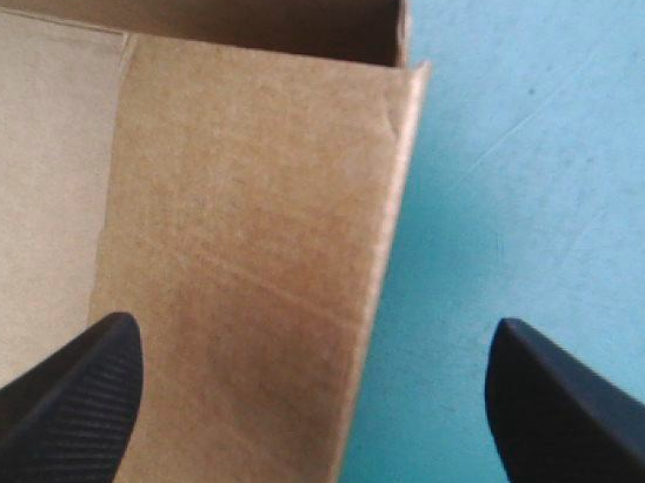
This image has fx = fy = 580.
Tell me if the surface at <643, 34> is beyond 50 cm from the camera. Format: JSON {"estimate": false}
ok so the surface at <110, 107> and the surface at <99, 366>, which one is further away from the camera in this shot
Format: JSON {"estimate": "surface at <110, 107>"}
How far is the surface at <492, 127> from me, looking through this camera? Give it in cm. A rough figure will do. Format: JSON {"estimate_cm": 21}
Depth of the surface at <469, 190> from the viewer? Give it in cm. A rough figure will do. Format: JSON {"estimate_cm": 21}
